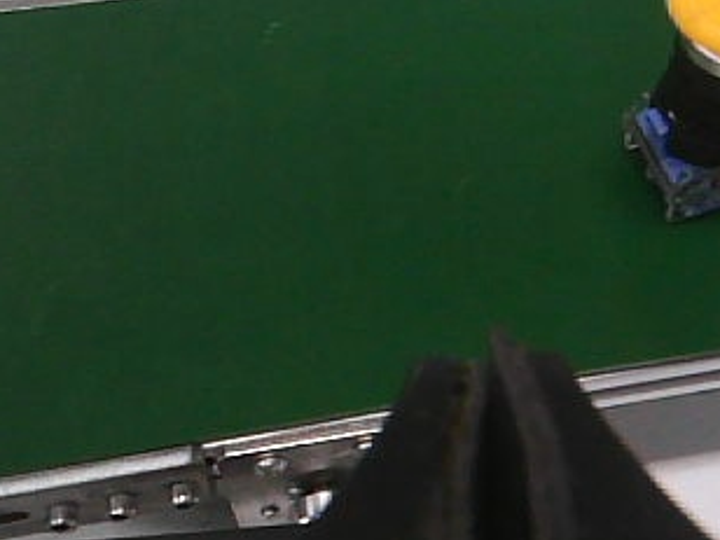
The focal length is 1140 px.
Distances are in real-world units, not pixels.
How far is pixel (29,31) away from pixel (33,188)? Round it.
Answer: Around 6 centimeters.
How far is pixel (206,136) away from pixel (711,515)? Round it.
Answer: Around 19 centimeters.
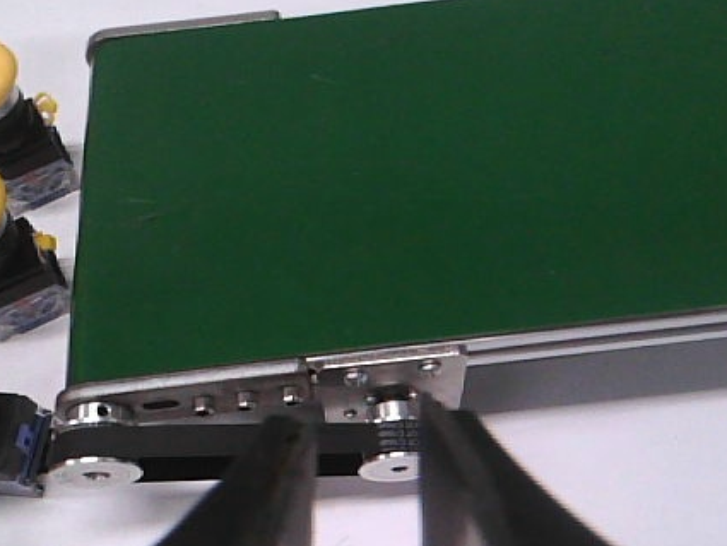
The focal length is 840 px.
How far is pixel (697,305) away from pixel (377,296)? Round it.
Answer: Around 10 centimeters.
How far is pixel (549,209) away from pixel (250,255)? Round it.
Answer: Around 10 centimeters.
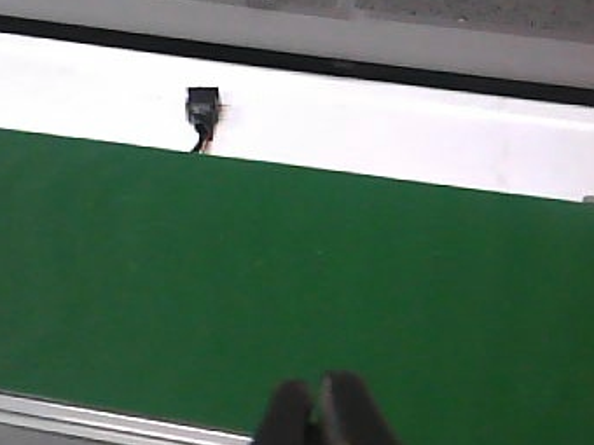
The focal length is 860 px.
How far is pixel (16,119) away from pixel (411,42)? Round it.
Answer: Around 26 centimeters.
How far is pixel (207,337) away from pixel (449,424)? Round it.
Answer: Around 10 centimeters.
